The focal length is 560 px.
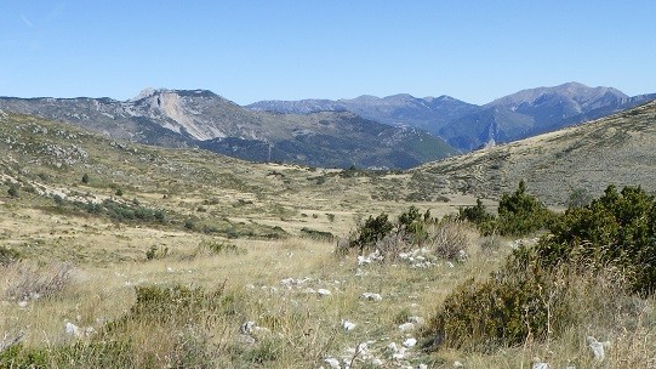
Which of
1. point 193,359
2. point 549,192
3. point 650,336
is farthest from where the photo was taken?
point 549,192

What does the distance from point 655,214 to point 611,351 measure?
414cm

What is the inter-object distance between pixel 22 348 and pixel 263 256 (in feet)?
31.0

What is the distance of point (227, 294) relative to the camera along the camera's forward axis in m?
8.12

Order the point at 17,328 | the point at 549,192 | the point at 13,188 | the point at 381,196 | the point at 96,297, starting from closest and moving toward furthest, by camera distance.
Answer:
1. the point at 17,328
2. the point at 96,297
3. the point at 13,188
4. the point at 549,192
5. the point at 381,196

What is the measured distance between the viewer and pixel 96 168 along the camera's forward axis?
221 ft

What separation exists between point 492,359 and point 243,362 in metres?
2.27

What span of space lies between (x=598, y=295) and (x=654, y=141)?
72903 mm

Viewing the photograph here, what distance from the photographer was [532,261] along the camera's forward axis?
6682 mm

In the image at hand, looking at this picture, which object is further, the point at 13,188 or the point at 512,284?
the point at 13,188

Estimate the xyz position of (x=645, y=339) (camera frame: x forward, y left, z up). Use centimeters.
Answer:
(401, -236, -115)

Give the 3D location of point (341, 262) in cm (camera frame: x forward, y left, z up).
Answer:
(1154, -31, -160)

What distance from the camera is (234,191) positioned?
73.1 metres

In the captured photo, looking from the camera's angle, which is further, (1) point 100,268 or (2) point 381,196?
(2) point 381,196

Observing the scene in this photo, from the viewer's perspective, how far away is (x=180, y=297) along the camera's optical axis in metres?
6.97

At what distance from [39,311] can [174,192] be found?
57.6m

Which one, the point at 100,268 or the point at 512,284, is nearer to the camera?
the point at 512,284

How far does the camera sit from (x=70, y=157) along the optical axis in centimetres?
6691

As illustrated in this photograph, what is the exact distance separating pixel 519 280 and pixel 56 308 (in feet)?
20.6

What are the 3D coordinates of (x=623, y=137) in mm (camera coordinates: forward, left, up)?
(70348, -39088, 6124)

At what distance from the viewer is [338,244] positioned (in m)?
13.6

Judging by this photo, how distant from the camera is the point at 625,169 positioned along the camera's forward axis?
60469 millimetres

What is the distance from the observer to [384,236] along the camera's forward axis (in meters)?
12.7
